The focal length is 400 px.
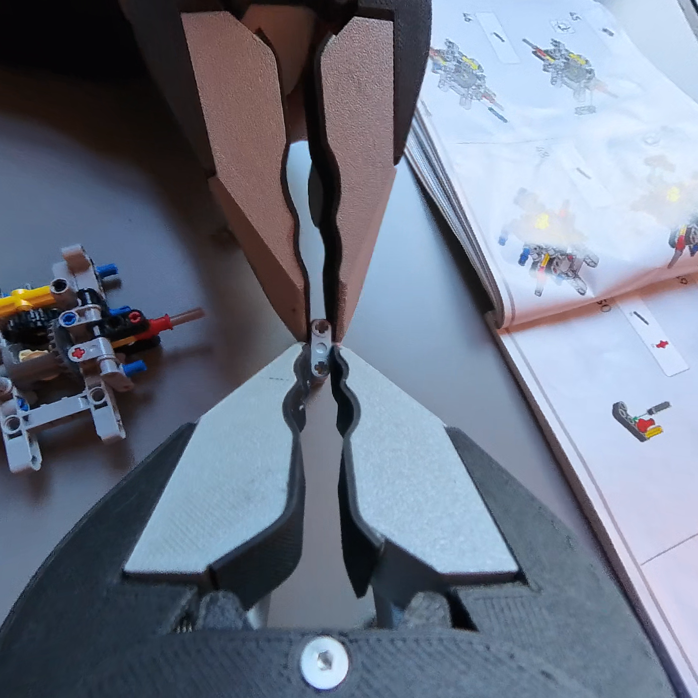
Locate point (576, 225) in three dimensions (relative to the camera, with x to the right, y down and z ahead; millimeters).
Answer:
(127, -68, 244)

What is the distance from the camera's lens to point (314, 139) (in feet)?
0.464

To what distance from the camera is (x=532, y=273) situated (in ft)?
0.741

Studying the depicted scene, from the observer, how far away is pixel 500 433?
8.00 inches

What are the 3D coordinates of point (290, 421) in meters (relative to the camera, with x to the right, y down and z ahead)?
(-0.015, 0.019, 0.101)

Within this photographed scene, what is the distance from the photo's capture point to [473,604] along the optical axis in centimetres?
5.8

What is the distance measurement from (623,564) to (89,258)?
28.1 cm

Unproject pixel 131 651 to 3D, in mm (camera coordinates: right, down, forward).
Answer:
(-27, 38, 45)

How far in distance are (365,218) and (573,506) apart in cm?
16.9

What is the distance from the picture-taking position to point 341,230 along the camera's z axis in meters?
0.141

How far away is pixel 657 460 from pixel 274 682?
0.768ft

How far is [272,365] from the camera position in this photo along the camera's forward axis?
0.118 metres

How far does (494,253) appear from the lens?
0.228 meters

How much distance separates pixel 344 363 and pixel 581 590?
7.8 centimetres

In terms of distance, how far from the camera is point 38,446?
6.21 inches

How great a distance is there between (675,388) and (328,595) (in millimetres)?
214

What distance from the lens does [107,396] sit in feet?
0.506
